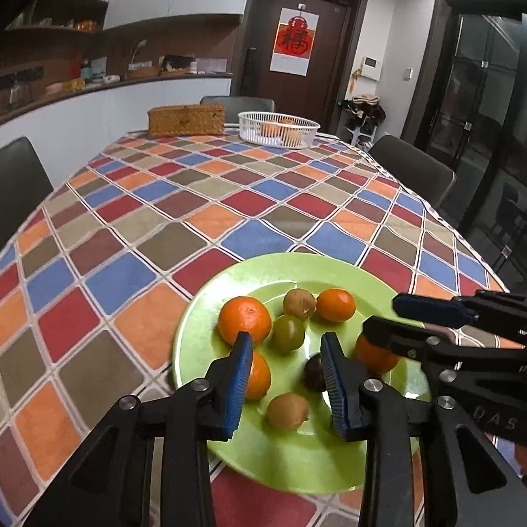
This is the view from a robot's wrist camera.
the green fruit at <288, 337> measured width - 2.4 centimetres.
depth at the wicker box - 63.0 centimetres.
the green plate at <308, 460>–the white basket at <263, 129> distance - 72.2 centimetres.
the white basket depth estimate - 61.2 centimetres.
